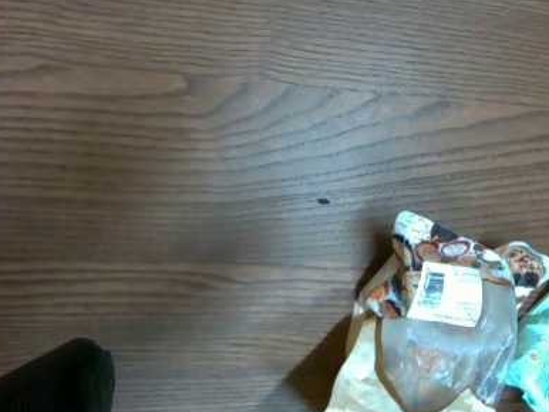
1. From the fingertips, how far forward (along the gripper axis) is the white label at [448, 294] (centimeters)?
Around 16.5 centimetres.
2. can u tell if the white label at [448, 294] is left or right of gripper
Right.
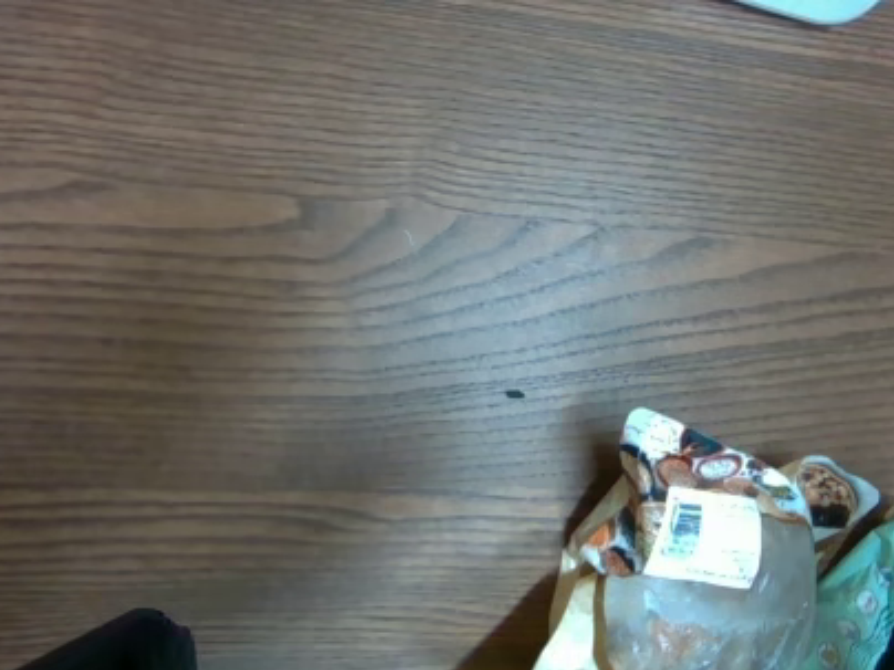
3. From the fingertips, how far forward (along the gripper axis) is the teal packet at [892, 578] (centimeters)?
Around 20.3 centimetres.
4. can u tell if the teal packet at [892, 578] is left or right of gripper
Right.
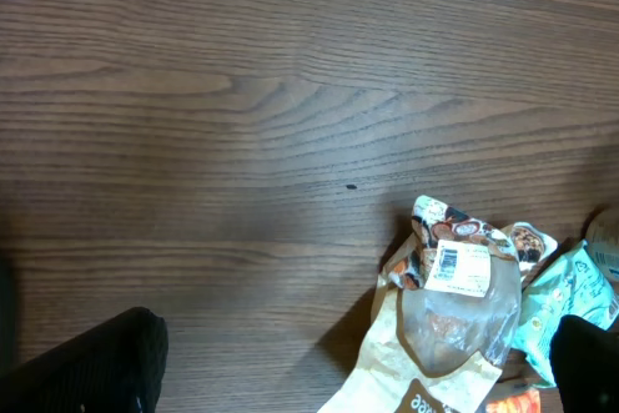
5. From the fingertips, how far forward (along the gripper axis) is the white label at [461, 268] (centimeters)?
Around 16.5 centimetres.
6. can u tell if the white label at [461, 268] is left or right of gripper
Right.
